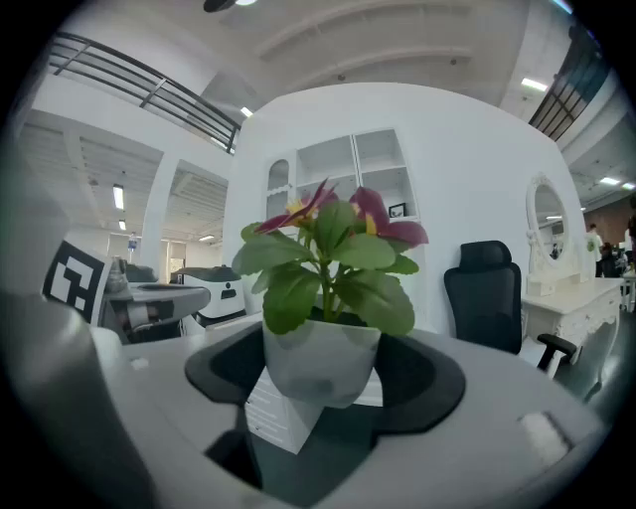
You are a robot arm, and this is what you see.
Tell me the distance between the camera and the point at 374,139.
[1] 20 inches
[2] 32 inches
2

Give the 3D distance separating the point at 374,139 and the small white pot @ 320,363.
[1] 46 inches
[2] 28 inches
1

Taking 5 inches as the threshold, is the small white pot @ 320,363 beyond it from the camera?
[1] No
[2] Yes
1

